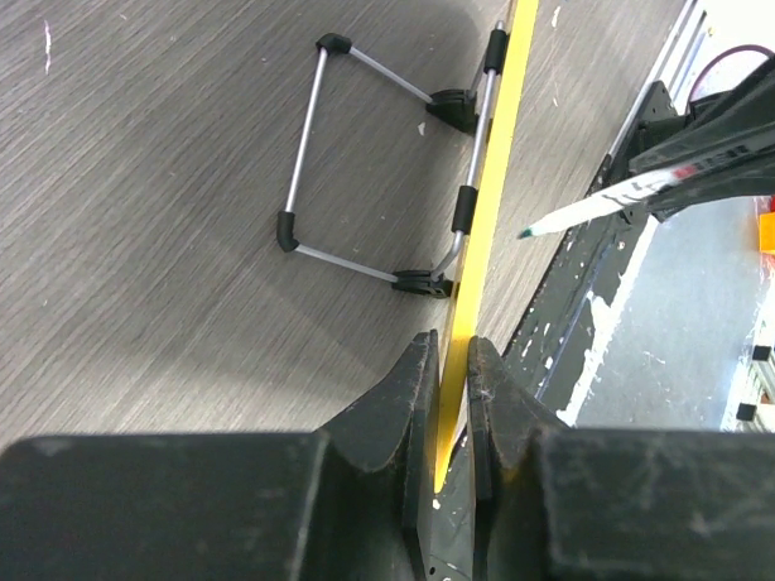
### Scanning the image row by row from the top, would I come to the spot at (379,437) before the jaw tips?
no

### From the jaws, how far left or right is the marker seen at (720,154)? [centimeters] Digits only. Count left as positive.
-10.4

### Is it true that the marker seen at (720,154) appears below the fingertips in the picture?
no

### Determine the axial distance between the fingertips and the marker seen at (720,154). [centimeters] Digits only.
9.0

